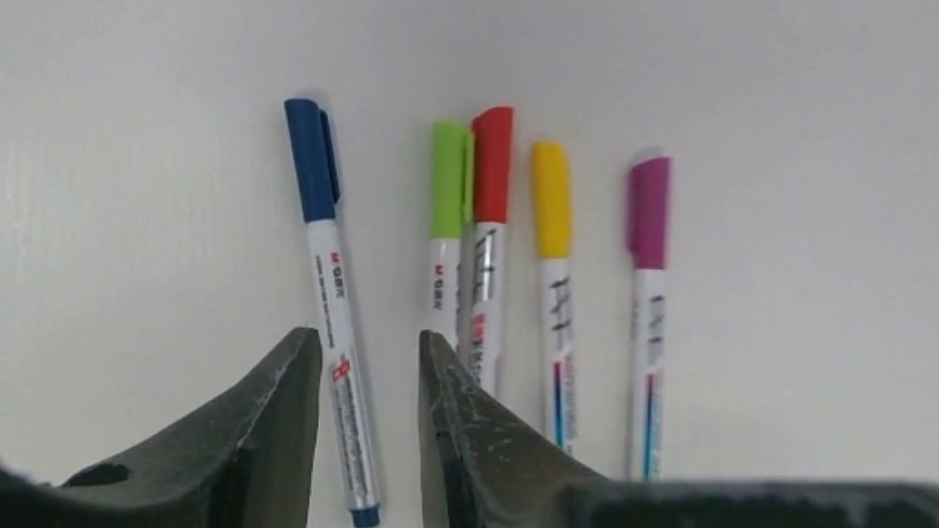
Operator: If you're looking at the yellow-capped pen at (548, 157) in the image and want to look at the blue pen at (310, 128) next, which way do you shift your gaze, left or right?
Robot: left
Operator: In the camera's view, which way, right or left, should the purple-capped pen at (648, 179) be pushed to move it away from the gripper?
Robot: right
Operator: If sunlight bounced off a mirror at the yellow-capped pen at (548, 157) and landed on the blue pen at (310, 128), which way in the frame would the reflected light travel, right or left?
Robot: left
Operator: If image x increased to the left instead, would the x of the purple-capped pen at (648, 179) minus the x of the lime-capped pen at (450, 137) be positive or negative?
Robot: negative
